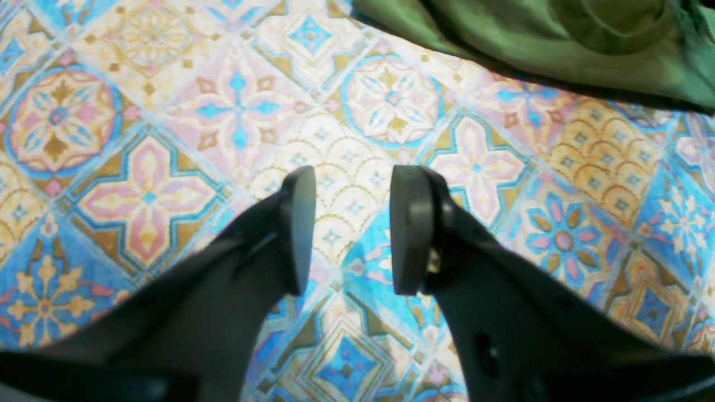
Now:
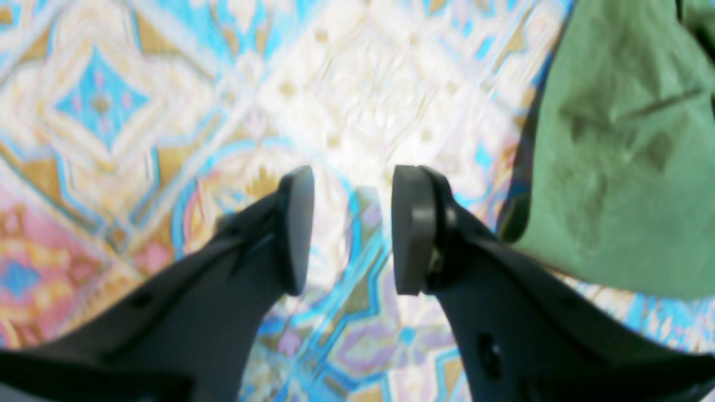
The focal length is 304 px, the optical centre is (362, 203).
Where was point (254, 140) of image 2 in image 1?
[383, 53]
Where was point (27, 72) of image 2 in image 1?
[279, 19]
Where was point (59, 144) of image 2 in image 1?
[292, 50]
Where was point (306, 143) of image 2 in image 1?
[410, 56]
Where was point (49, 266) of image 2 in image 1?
[285, 105]
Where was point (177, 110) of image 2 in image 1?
[345, 38]
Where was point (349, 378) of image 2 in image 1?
hidden
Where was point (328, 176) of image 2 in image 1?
[423, 74]
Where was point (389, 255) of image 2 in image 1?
[461, 120]
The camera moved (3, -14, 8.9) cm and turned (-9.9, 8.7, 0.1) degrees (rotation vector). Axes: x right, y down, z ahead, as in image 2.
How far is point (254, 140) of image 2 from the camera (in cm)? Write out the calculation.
In image 1: (383, 53)
Lens distortion: small
With the camera's turn undone = (383, 53) rotated by (9.9, -8.7, -0.1) degrees = (336, -19)
Shift in y = -19 - 140 = -159 px
Pixels from centre = -19 - 203 = -222 px
Depth = (focal length * move down - pixels from centre * move ahead) / shift = (304 * (-14) - (-222) * 8.9) / (-159) = (-4256 - (-1975.8)) / (-159) = -2280.2 / (-159) = 14.3 cm
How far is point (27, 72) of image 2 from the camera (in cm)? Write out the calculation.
In image 1: (279, 19)
Lens distortion: too large to triangulate
Estimated depth ~ 11.9 cm
